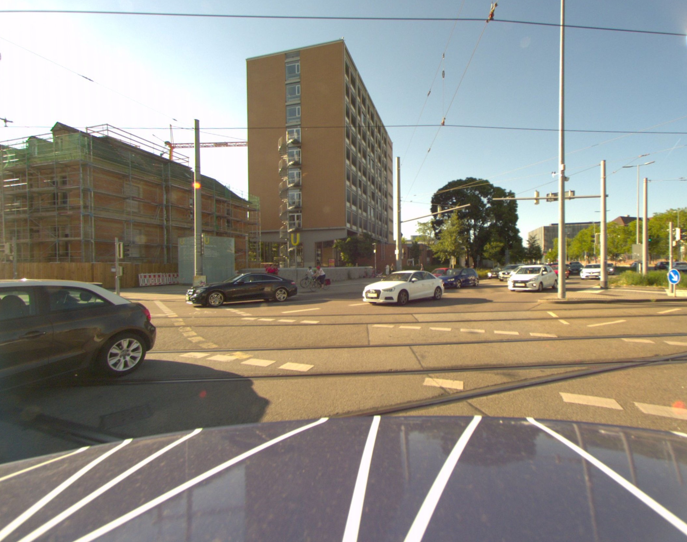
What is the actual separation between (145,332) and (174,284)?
1080 inches

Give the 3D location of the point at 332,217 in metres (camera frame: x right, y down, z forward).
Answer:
(-1.37, -8.71, 49.06)

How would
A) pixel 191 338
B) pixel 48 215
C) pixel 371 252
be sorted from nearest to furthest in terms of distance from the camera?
1. pixel 191 338
2. pixel 48 215
3. pixel 371 252

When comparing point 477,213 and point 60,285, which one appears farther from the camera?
point 477,213

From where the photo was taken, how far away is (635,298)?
12712 mm

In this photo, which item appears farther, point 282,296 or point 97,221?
point 97,221

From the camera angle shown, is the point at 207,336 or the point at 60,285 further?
the point at 60,285

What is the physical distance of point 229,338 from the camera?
739 centimetres

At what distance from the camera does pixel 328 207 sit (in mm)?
49285

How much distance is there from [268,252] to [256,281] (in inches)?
2282

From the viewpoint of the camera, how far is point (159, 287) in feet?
85.7

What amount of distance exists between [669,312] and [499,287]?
13.0 metres

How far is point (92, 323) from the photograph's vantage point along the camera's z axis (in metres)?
4.35

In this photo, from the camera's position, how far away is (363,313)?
10448 mm

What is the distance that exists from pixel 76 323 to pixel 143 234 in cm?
3120

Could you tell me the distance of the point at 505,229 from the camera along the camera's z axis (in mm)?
53464

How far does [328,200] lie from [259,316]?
4077cm

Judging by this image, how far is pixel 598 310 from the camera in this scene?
9.58m

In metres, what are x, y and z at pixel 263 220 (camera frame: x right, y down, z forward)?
(-13.47, -8.75, 53.60)

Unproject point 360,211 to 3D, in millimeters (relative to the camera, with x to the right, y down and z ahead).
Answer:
(3624, -11396, 57010)

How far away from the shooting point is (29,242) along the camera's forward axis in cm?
2744

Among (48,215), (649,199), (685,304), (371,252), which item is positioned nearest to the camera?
(685,304)

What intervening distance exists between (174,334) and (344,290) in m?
14.6
